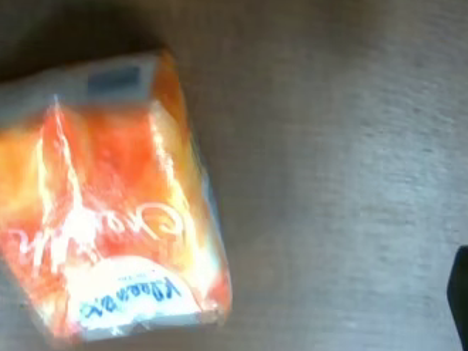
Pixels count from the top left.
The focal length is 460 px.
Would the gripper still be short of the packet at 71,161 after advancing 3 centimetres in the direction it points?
No.
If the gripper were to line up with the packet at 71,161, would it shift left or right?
It's left for the packet at 71,161.
